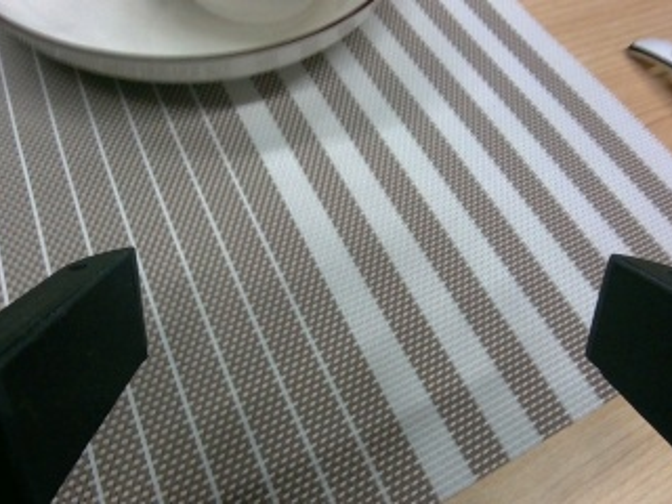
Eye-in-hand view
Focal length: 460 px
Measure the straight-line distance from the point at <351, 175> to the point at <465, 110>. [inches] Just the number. 2.3
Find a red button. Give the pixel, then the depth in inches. can't see any red button
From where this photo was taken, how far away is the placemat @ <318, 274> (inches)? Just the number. 5.7
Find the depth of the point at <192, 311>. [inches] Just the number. 5.3
